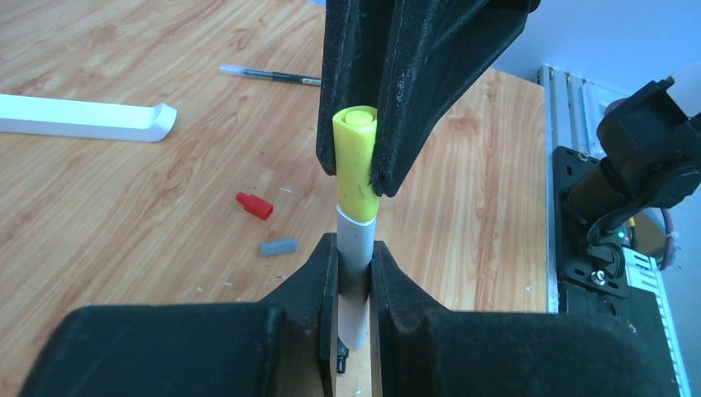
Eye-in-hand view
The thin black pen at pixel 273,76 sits 43.4 centimeters from the camera.
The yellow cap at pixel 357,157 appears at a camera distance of 8.9 centimeters.
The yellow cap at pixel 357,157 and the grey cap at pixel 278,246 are 23.0 centimeters apart.
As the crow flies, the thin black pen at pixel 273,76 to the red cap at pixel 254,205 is 19.4 centimeters.
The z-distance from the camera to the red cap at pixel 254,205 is 31.9 centimeters.
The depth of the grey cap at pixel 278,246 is 30.4 centimeters.
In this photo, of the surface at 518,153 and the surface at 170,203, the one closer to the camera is the surface at 170,203.
